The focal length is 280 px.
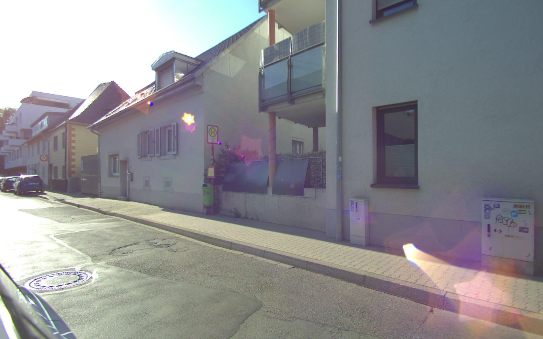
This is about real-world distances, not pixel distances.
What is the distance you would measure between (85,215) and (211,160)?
215 inches

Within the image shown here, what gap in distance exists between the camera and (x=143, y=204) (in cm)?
1296

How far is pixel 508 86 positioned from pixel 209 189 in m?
7.80

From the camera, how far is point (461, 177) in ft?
15.4

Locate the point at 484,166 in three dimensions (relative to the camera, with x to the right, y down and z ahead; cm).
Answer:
(344, -4, 448)

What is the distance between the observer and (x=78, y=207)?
13448 mm

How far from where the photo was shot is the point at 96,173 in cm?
2072

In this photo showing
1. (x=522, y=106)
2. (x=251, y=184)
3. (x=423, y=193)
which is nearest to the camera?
(x=522, y=106)

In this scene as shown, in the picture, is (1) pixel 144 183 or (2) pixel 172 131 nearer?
(2) pixel 172 131

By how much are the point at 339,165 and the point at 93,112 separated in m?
30.1

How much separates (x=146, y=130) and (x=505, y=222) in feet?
44.5

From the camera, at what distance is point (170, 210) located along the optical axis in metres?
11.0

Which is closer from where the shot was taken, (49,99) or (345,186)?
(345,186)

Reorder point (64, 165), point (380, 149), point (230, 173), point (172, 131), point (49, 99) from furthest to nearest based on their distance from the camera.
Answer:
point (49, 99) > point (64, 165) > point (172, 131) > point (230, 173) > point (380, 149)

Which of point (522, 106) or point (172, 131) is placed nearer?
point (522, 106)

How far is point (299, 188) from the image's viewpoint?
725 centimetres

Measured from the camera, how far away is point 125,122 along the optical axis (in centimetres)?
1546

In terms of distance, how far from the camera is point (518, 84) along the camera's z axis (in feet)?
13.8

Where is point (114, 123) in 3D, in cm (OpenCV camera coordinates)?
(-894, -260, 1650)

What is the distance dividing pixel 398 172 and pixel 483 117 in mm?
1660

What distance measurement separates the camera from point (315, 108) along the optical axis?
8.12 m

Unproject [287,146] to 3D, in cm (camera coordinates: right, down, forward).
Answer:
(105, -111, 1469)

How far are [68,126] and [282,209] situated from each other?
2573 centimetres
